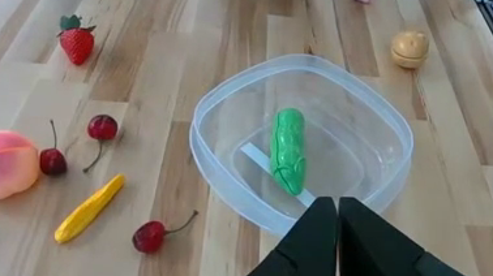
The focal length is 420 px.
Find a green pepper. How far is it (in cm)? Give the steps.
Pixel: (290, 149)
Edge pixels: (270, 152), (304, 152)
Span in pixels = 304 - 270 = 34 px
Actual span: about 3.0 cm
Depth = focal length * actual span / span in pixels = 420 * 3.0 / 34 = 37.1 cm
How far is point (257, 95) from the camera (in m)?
0.446
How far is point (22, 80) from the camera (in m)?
0.411
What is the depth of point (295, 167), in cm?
36.0
